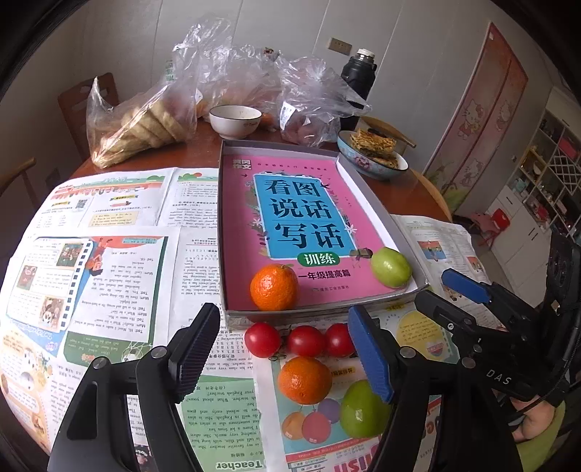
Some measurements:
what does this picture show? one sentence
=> Black gripper fingers over a paper-covered table with colourful round fruit-like items in and around a shallow box.
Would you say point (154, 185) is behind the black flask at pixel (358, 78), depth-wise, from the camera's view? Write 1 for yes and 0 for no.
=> 0
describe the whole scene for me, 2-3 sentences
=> A wooden table is covered with printed sheets, and a shallow grey box with a pink inside and a blue label sits on it. Orange, green and red round fruit-like items are in and in front of the box, with black gripper fingers reaching in from the bottom and right. Plastic bags, bowls and a black flask are at the back of the table.
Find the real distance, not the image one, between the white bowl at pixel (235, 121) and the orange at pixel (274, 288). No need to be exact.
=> 358 millimeters
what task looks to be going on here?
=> It looks like fruit-like items are being moved into or out of the shallow box.
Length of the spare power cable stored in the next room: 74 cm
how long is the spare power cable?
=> 74 cm
